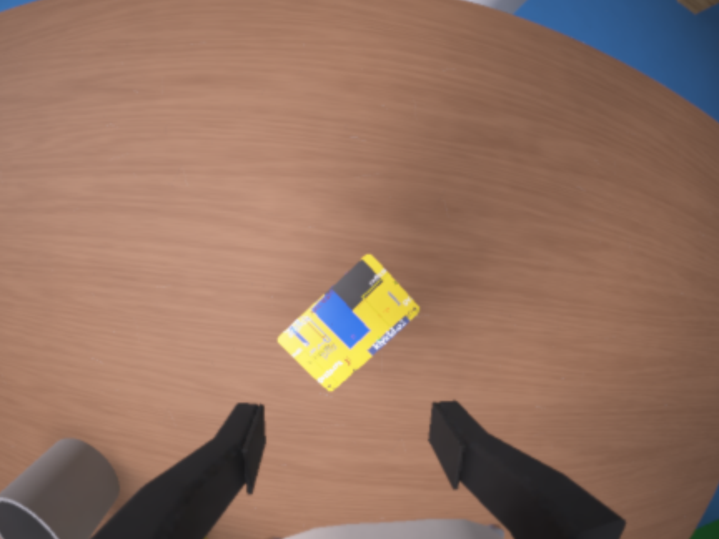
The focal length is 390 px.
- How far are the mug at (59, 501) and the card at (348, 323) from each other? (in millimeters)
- 248 mm
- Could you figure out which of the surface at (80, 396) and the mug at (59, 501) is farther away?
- the surface at (80, 396)
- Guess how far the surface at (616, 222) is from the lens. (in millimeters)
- 279 mm
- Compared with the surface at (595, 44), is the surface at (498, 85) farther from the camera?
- no
